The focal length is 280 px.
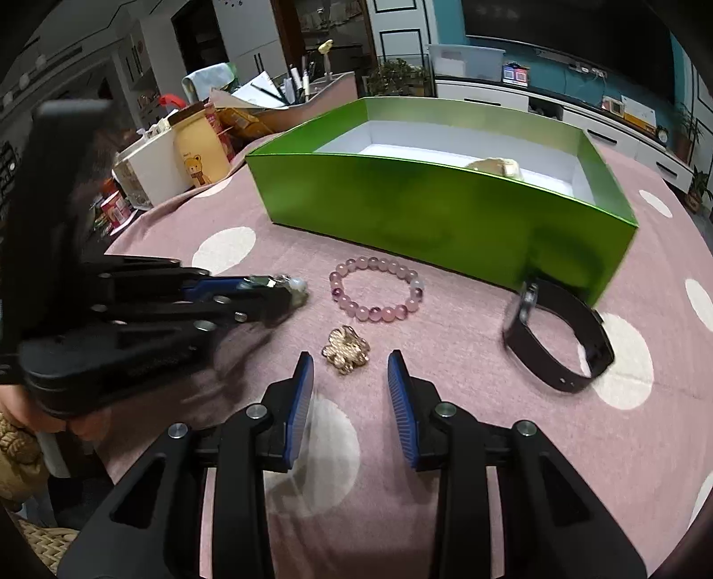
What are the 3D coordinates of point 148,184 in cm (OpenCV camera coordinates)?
(-33.0, -16.9, 32.8)

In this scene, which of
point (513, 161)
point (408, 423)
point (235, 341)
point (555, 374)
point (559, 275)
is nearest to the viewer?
point (408, 423)

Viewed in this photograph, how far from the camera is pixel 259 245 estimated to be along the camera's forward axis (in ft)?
0.758

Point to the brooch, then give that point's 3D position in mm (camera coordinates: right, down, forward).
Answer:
(345, 349), at (-4, 31, 138)

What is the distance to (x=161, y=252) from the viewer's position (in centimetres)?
26.6

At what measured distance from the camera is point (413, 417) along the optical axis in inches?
3.08

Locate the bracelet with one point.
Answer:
(376,294)

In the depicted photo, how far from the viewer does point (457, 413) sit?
7.6cm

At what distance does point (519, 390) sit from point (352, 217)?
15.1 cm

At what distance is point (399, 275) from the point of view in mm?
177

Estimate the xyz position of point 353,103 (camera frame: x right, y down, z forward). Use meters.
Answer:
(0.001, -0.229, 0.282)

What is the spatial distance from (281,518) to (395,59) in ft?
7.241

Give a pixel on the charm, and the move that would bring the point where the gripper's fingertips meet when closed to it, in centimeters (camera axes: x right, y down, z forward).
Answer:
(296, 287), offset (-3.6, -3.8, 4.1)

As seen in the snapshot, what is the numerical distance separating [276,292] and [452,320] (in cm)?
10.2

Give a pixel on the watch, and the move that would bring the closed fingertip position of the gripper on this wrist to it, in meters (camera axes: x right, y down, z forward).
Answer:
(557, 338), offset (0.119, -0.007, -0.003)

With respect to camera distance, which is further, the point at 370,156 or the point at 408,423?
the point at 370,156

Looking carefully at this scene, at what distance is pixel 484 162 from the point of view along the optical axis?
22.1 cm

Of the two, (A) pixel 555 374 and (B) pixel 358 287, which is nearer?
(A) pixel 555 374

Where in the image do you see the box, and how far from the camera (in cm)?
(436, 209), 14.4 cm

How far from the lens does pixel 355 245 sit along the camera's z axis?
0.207 m

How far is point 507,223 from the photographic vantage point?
0.124 metres

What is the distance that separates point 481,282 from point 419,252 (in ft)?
0.150
